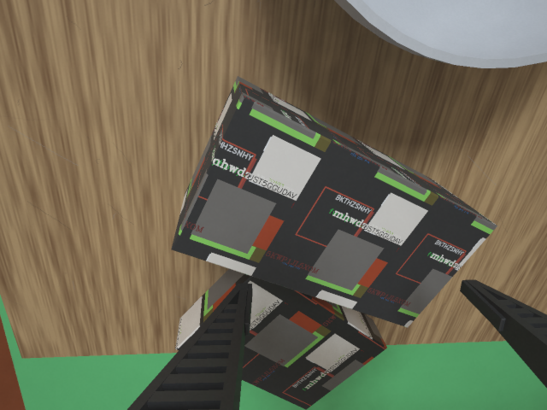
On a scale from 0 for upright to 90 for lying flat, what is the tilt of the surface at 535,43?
8°
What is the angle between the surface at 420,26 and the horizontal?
57°
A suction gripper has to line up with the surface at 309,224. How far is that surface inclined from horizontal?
0°
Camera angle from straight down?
28°
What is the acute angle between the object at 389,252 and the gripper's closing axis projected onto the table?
28°
